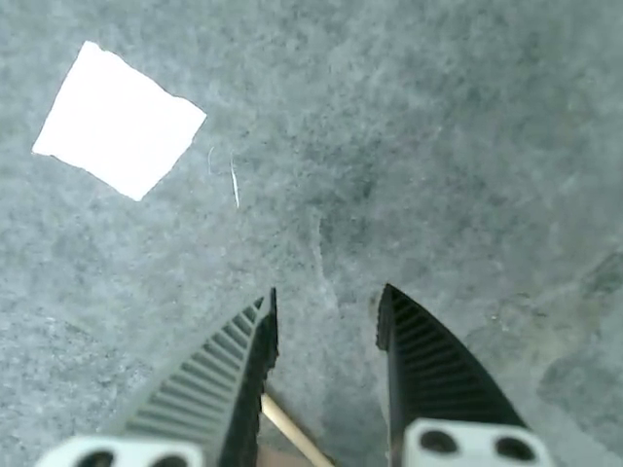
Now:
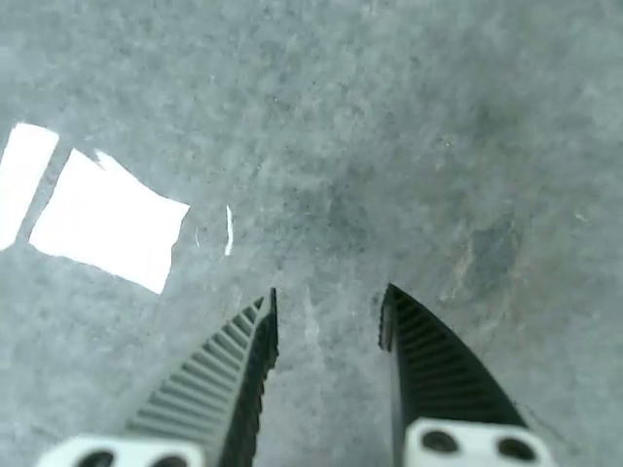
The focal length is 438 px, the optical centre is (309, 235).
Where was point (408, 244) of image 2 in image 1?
[514, 191]
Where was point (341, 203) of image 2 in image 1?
[454, 133]
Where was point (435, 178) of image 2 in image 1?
[566, 120]
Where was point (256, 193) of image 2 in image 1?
[363, 105]
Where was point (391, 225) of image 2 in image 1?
[503, 166]
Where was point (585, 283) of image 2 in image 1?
out of view
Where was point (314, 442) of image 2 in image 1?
[360, 377]
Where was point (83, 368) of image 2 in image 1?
[136, 271]
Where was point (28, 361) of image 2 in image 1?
[76, 255]
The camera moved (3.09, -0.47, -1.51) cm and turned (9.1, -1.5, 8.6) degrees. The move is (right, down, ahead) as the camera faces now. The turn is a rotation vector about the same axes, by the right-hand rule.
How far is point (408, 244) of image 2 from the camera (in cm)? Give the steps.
Same point in image 1: (514, 191)
Lens distortion: small
Without the rotation = (514, 191) rotated by (-9.1, 1.5, -8.6) degrees = (522, 229)
Disparity in x = 522 - 408 = 114 px
Pixels from centre = 522 - 309 = 213 px
Depth = (focal length * move right - pixels from centre * move ahead) / disparity = (438 * 3.09 - 213 * (-1.51)) / 114 = (1353.42 - (-321.63)) / 114 = 1675.05 / 114 = 14.7 cm
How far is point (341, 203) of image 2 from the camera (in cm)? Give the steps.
Same point in image 1: (454, 133)
Lens distortion: small
Without the rotation = (454, 133) rotated by (-9.1, 1.5, -8.6) degrees = (451, 183)
Disparity in x = 451 - 341 = 110 px
Pixels from centre = 451 - 309 = 142 px
Depth = (focal length * move right - pixels from centre * move ahead) / disparity = (438 * 3.09 - 142 * (-1.51)) / 110 = (1353.42 - (-214.42)) / 110 = 1567.84 / 110 = 14.3 cm
